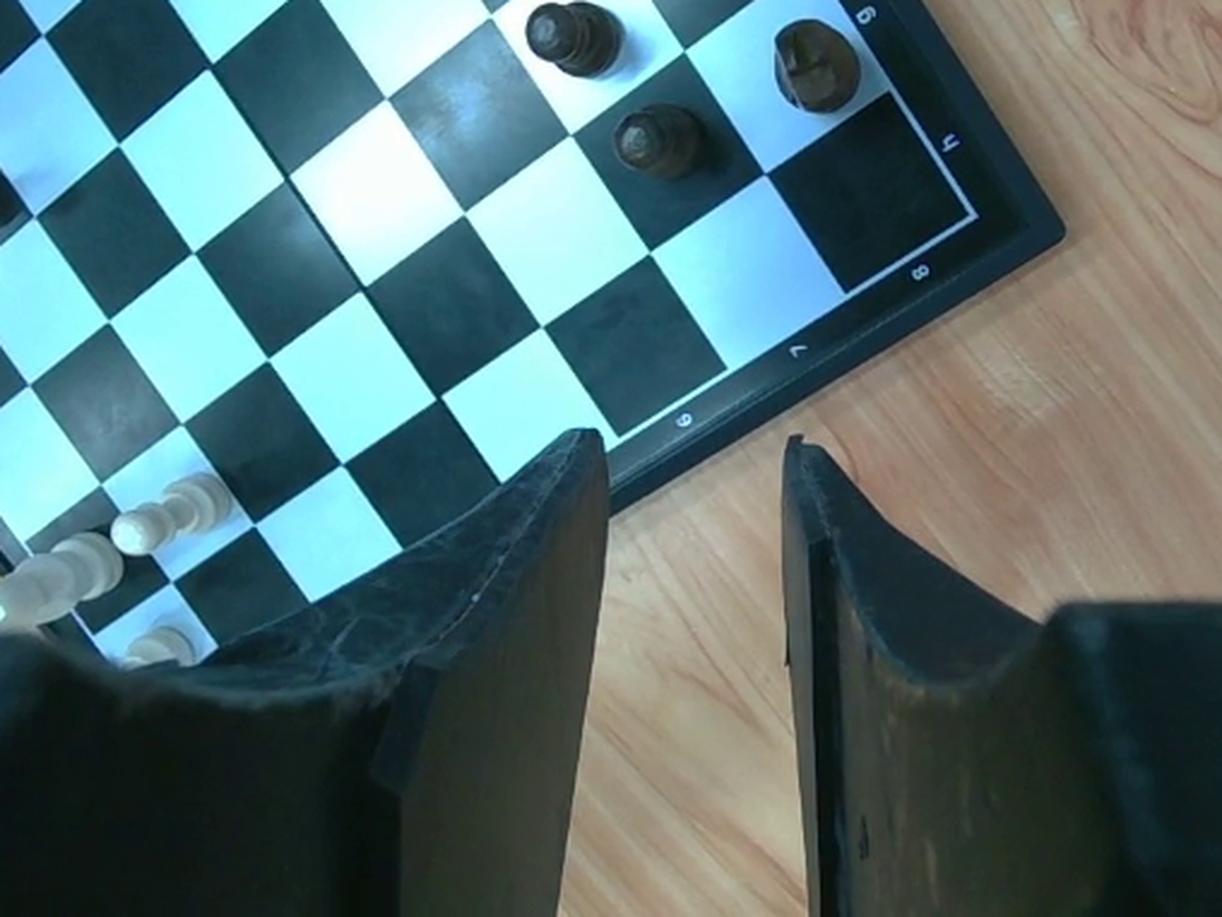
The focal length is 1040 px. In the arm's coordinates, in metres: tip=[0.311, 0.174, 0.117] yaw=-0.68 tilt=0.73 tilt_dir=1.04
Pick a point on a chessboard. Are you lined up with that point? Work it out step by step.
Chessboard: at (325, 273)
Spot straight below the gripper: (759, 353)
Gap right in the picture ~ -0.104 m
Gap up in the picture ~ 0.017 m
Picture right, in the arm's axes = (cos(yaw), sin(yaw)) = (cos(-0.68), sin(-0.68)) = (0.778, -0.629)
Picture up, in the arm's axes = (-sin(yaw), cos(yaw)) = (0.629, 0.778)
Move = gap right * picture right + gap up * picture up = -0.104 * (0.778, -0.629) + 0.017 * (0.629, 0.778) = (-0.070, 0.079) m
Goal = tip + move = (0.311, 0.174) + (-0.070, 0.079) = (0.241, 0.253) m
Length of the move = sqrt((-0.070)**2 + 0.079**2) = 0.106 m
Lined up (within 0.02 m)? 0.106 >= 0.02, so no
